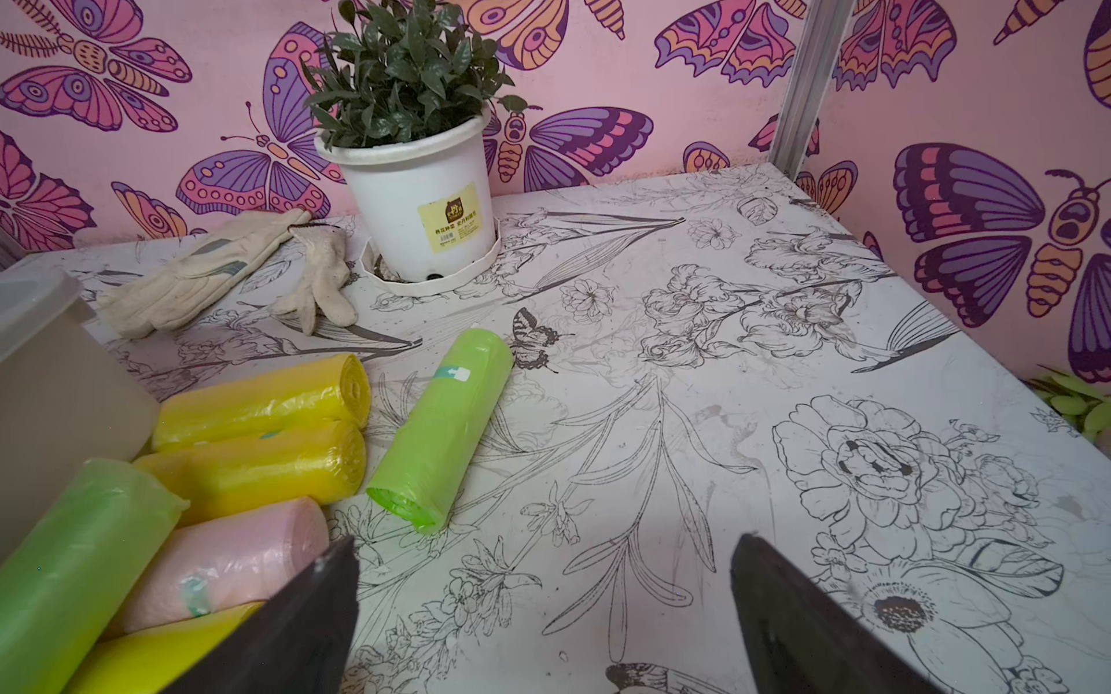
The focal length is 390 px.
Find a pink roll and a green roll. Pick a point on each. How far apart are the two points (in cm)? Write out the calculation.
Pink roll: at (225, 562), depth ≈ 20.4 cm
Green roll: at (414, 483), depth ≈ 22.4 cm
Offset in the image plane ≈ 9.8 cm
Depth offset = 22.4 - 20.4 = 2.0 cm
Total distance = √(offset in the image plane² + depth offset²) = √(9.8² + 2.0²) = 10.0 cm
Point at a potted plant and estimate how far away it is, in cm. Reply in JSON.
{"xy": [407, 80], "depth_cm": 30.3}
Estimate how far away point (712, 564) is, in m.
0.221
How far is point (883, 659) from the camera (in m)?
0.061
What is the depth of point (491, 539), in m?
0.242
